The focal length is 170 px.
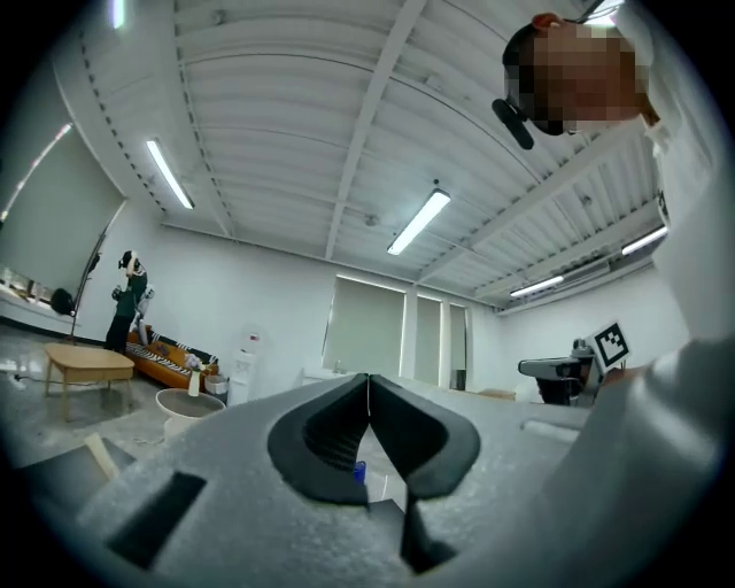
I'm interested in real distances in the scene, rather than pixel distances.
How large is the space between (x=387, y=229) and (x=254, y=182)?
1922 mm

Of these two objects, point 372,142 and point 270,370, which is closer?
point 372,142

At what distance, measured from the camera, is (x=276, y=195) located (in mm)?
1991

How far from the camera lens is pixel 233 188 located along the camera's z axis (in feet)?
6.017

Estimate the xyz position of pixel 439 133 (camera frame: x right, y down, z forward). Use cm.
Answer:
(61.7, -135.0, 114.7)

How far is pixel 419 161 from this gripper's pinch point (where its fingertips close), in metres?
1.923

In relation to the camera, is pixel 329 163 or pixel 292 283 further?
pixel 292 283

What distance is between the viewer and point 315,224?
2495mm

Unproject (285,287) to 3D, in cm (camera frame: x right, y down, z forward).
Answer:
(-145.7, -1.5, 287.6)

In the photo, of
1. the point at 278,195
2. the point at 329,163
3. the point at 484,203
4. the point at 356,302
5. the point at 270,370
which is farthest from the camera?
the point at 356,302

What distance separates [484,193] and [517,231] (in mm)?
953

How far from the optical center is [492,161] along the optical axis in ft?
4.082

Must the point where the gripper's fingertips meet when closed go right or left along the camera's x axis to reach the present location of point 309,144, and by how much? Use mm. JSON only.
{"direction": "left", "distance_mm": 579}

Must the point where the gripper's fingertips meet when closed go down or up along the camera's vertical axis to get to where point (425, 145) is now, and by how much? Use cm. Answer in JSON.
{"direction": "up", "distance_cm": 136.2}

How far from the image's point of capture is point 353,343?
3030mm

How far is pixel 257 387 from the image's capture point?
2241mm

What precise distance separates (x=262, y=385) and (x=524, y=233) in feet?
15.140

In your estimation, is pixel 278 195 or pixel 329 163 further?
pixel 278 195

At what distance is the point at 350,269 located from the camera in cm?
344.0

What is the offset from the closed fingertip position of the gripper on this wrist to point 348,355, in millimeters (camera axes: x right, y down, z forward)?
(-358, 1134, 2832)

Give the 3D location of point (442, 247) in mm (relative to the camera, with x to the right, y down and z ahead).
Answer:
(1223, -677, 2686)

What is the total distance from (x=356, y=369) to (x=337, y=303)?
1238mm

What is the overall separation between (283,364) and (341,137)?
10.156 ft

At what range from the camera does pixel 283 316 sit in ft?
8.951

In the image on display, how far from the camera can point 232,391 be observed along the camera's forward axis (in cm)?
183.9

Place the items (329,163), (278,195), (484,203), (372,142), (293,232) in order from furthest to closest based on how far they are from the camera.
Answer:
(293,232) > (278,195) > (484,203) > (329,163) > (372,142)

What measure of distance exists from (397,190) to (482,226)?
1307 millimetres
